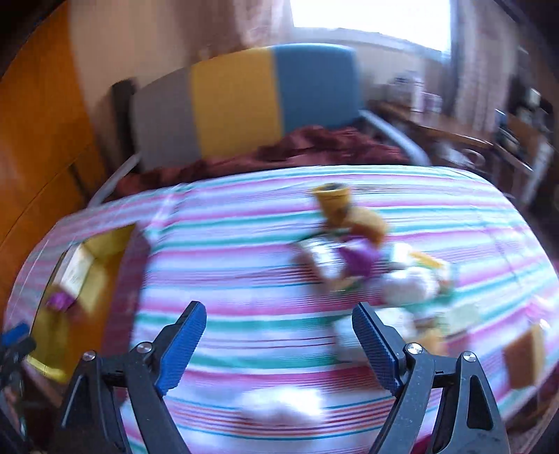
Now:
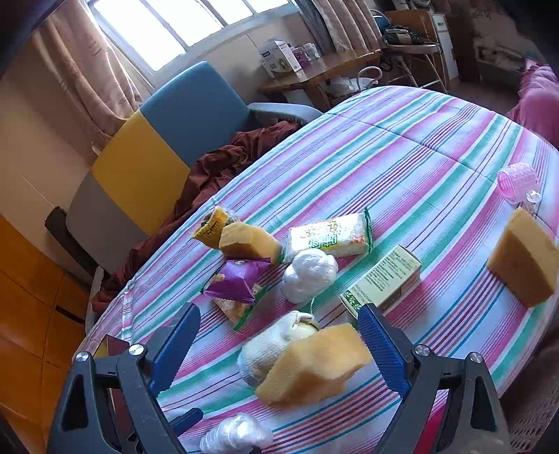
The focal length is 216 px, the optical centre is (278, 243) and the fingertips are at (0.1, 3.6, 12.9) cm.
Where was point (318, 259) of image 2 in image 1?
[426, 280]
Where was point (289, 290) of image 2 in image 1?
[390, 289]
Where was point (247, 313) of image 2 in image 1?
[350, 288]
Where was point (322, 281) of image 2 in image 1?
[419, 297]
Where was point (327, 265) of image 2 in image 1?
[427, 287]
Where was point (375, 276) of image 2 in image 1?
[448, 315]
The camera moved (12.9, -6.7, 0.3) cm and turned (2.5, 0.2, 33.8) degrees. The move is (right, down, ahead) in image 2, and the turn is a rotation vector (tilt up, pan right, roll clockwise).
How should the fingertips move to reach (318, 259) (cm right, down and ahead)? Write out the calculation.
Same point in image 1: (426, 280)
Lens distortion: too large to triangulate
Depth by eye ~ 19.5 cm
Right of the camera = (x - centre x) * depth / focal length = (318 - 278) * 19.5 / 216 = 3.6 cm
Down from the camera = (y - centre y) * depth / focal length = (259 - 243) * 19.5 / 216 = 1.4 cm
Offset = (right, down, depth) - fingertips = (3.6, 1.4, 19.5) - (0.1, 3.6, 12.9) = (3.5, -2.2, 6.6) cm
Between the fingers? no
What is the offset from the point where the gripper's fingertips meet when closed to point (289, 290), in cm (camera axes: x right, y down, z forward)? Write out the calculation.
Same point in image 1: (390, 289)
Lens distortion: too large to triangulate
Depth by eye ~ 21.2 cm
Right of the camera = (x - centre x) * depth / focal length = (289 - 278) * 21.2 / 216 = 1.1 cm
Down from the camera = (y - centre y) * depth / focal length = (290 - 243) * 21.2 / 216 = 4.6 cm
Offset = (right, down, depth) - fingertips = (1.1, 4.6, 21.2) - (0.1, 3.6, 12.9) = (1.0, 1.0, 8.3) cm
Between the fingers? no
